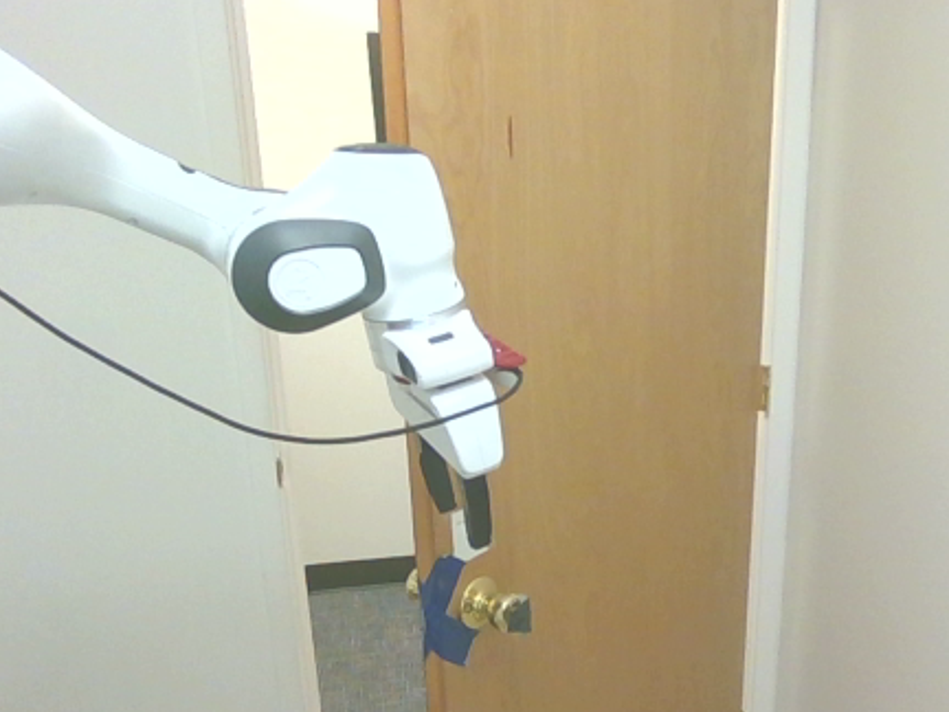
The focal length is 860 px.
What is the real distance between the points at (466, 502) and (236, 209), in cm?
30.3
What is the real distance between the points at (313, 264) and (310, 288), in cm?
1.8
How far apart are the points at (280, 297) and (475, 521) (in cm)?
25.6
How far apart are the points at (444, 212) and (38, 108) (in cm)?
27.1
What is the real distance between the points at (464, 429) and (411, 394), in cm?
11.2
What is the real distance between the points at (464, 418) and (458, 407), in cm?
1.0
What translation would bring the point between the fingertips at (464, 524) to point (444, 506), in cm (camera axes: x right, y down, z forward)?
-2.3, -1.5, 2.9
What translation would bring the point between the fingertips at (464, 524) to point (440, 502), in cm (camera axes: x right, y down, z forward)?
-2.7, -2.0, 2.5
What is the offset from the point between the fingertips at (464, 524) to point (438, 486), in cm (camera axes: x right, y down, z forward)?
-2.8, -3.5, 1.8
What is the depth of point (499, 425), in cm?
68.9
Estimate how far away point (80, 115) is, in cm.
59.7
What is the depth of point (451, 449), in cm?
70.5
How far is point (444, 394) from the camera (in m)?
0.671
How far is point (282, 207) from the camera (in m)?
0.627
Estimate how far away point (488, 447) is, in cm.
68.9
